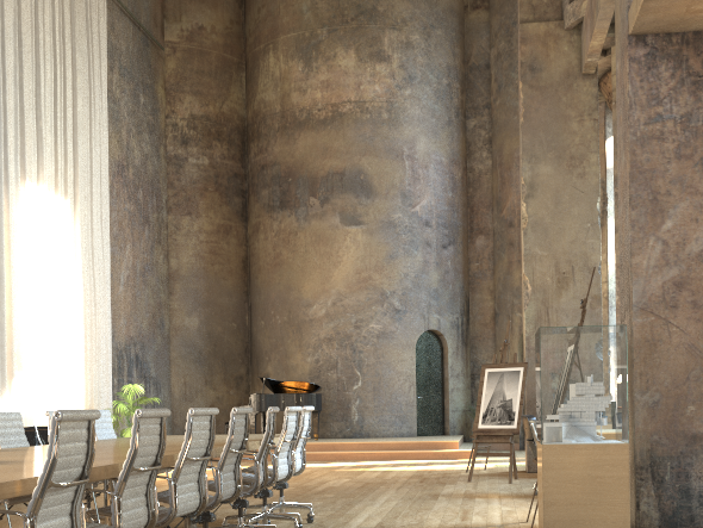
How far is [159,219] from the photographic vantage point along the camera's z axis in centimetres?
2247

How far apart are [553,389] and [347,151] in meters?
34.6

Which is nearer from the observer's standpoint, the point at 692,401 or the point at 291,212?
the point at 692,401

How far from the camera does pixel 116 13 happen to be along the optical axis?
67.6 feet

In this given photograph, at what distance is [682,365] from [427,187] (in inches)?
589

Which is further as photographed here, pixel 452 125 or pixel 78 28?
pixel 452 125

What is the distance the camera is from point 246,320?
24.1 m

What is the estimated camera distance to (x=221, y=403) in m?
23.1

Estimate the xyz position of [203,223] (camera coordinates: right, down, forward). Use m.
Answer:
(-3.28, -0.87, 23.44)

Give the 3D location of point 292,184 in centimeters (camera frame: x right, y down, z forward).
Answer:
(-127, -168, 2286)

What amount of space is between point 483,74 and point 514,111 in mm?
1632

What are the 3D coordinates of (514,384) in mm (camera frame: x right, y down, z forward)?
(2096, 1549, 13445)

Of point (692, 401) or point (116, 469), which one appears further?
point (692, 401)

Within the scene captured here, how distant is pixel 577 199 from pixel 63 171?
26.6 feet

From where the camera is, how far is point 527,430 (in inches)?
437

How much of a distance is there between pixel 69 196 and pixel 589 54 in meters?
8.43

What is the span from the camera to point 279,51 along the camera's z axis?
23423mm

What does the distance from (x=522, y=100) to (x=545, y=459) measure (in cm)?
920

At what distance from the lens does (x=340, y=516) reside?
9.41 meters

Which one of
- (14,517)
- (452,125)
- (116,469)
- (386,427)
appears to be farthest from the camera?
(452,125)

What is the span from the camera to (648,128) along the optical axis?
8.37 m

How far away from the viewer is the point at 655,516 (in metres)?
7.96

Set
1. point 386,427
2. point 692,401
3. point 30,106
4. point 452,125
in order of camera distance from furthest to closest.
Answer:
point 452,125 → point 386,427 → point 30,106 → point 692,401
